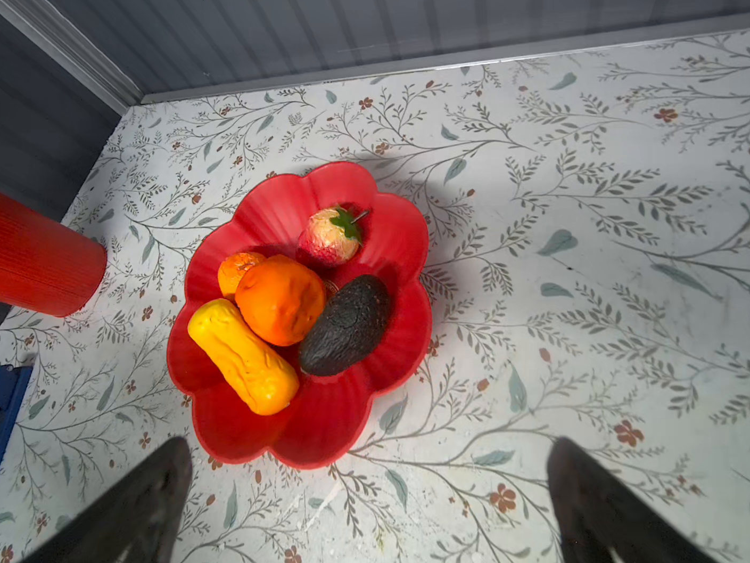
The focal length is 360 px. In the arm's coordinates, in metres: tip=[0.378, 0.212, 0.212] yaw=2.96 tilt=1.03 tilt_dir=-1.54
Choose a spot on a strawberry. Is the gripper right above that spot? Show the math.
Strawberry: pixel (328, 238)
Going straight down, the gripper lands at: (459, 466)
Offset right in the image ≈ -0.088 m
Offset up in the image ≈ 0.168 m
Image right, in the arm's axes = (cos(yaw), sin(yaw)) = (cos(2.96), sin(2.96)) = (-0.984, 0.181)
Image up, in the arm's axes = (-sin(yaw), cos(yaw)) = (-0.181, -0.984)
Move = offset right × image right + offset up × image up = -0.088 × (-0.984, 0.181) + 0.168 × (-0.181, -0.984) = (0.056, -0.181) m
New position = tip + move = (0.378, 0.212) + (0.056, -0.181) = (0.434, 0.031) m
Distance to move = √(0.056² + (-0.181)²) = 0.189 m
Lined up (within 0.02 m)? 0.189 ≥ 0.02, so no
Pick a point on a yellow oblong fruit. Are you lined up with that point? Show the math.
Yellow oblong fruit: pixel (243, 356)
Going straight down, the gripper lands at: (459, 466)
Offset right in the image ≈ -0.159 m
Offset up in the image ≈ 0.076 m
Image right, in the arm's axes = (cos(yaw), sin(yaw)) = (cos(2.96), sin(2.96)) = (-0.984, 0.181)
Image up, in the arm's axes = (-sin(yaw), cos(yaw)) = (-0.181, -0.984)
Move = offset right × image right + offset up × image up = -0.159 × (-0.984, 0.181) + 0.076 × (-0.181, -0.984) = (0.143, -0.104) m
New position = tip + move = (0.378, 0.212) + (0.143, -0.104) = (0.521, 0.108) m
Distance to move = √(0.143² + (-0.104)²) = 0.177 m
Lined up (within 0.02 m)? 0.177 ≥ 0.02, so no
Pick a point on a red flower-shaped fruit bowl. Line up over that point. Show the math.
Red flower-shaped fruit bowl: pixel (264, 201)
Going straight down, the gripper lands at: (459, 466)
Offset right in the image ≈ -0.165 m
Offset up in the image ≈ 0.229 m
Image right, in the arm's axes = (cos(yaw), sin(yaw)) = (cos(2.96), sin(2.96)) = (-0.984, 0.181)
Image up, in the arm's axes = (-sin(yaw), cos(yaw)) = (-0.181, -0.984)
Move = offset right × image right + offset up × image up = -0.165 × (-0.984, 0.181) + 0.229 × (-0.181, -0.984) = (0.121, -0.255) m
New position = tip + move = (0.378, 0.212) + (0.121, -0.255) = (0.499, -0.043) m
Distance to move = √(0.121² + (-0.255)²) = 0.282 m
Lined up already (within 0.02 m)? 0.282 ≥ 0.02, so no
